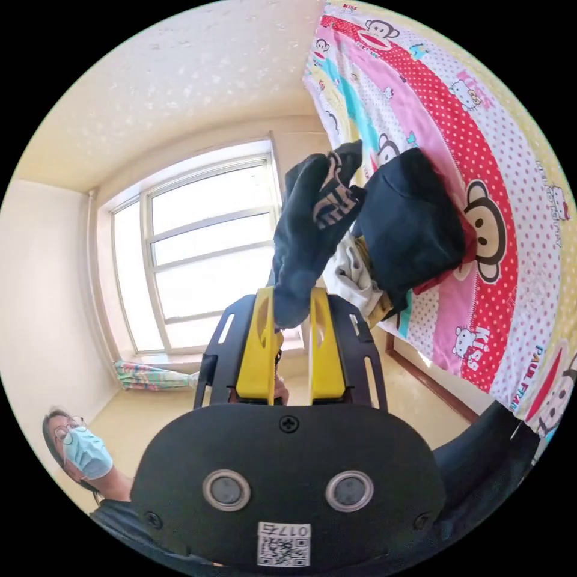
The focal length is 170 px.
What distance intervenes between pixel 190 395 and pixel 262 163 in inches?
79.11

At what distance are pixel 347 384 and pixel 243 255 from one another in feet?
4.190

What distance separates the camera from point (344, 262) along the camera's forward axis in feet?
1.428

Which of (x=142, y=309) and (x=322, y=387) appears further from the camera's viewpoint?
(x=142, y=309)

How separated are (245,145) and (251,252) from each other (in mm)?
811

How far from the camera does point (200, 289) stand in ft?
4.104

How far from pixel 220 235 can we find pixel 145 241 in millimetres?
731

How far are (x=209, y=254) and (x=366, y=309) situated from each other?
1175 millimetres

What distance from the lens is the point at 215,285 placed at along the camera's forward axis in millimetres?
1256

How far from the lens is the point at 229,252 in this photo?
120.8 centimetres

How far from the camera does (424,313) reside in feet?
1.241

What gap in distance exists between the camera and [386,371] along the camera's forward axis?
3.948ft

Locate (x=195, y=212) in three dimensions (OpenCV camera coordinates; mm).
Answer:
(-761, -667, 1144)

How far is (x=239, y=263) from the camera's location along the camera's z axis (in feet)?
4.075

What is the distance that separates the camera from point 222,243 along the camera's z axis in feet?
3.955

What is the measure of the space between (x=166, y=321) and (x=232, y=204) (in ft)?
3.792

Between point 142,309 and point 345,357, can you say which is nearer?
point 345,357

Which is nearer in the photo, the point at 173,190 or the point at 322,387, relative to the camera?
the point at 322,387

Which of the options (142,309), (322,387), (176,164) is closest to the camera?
(322,387)

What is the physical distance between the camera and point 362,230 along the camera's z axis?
42.9 cm

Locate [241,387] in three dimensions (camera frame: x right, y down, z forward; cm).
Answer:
(-1.9, 3.7, 6.1)

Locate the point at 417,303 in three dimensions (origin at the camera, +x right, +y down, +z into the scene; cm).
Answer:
(36.6, 2.5, 40.3)

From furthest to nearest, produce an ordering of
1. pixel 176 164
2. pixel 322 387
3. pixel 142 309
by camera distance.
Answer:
pixel 142 309 > pixel 176 164 > pixel 322 387
